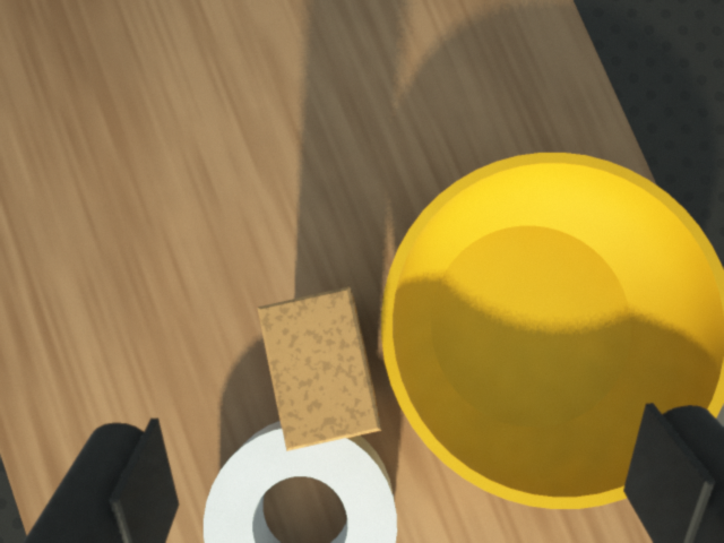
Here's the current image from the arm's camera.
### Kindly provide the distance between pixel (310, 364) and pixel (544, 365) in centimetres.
10.4 centimeters

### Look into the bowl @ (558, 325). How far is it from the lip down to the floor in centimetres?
2.8 centimeters

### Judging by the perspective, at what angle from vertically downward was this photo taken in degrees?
5 degrees

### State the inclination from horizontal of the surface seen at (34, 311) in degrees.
0 degrees

